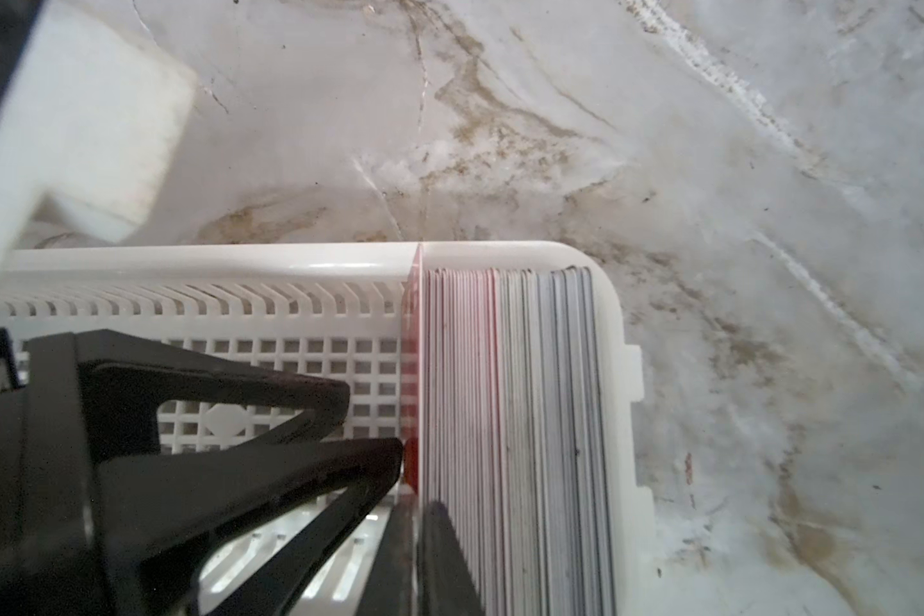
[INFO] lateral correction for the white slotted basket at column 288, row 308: left
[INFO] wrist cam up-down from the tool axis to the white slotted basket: up 3 mm
